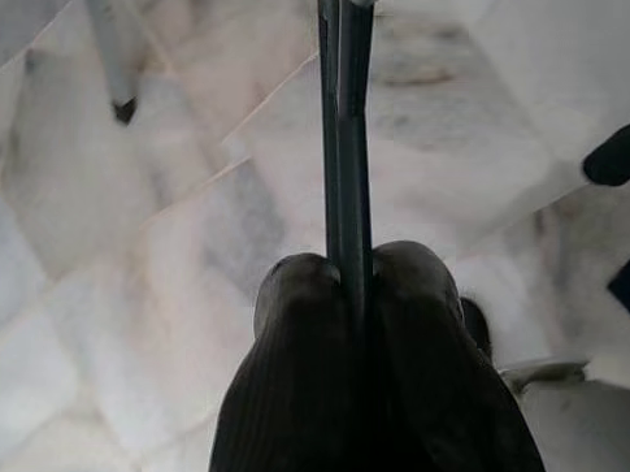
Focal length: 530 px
The estimated depth of point (x=426, y=137) from the camera is 64.4 centimeters.
The Euclidean distance from point (x=276, y=14) to point (x=104, y=39) measures 24.5 centimeters.
Point (x=370, y=278) and point (x=485, y=113) sit about 60.6 centimeters from each other.
Between point (x=370, y=278) and point (x=276, y=14), the object deeper in the scene is point (x=276, y=14).
Point (x=168, y=471) is at a depth of 69.1 centimeters.
The camera sees point (x=104, y=39) at a depth of 72.7 centimeters.
The camera is separated from point (x=485, y=113) by 63.3 centimeters.
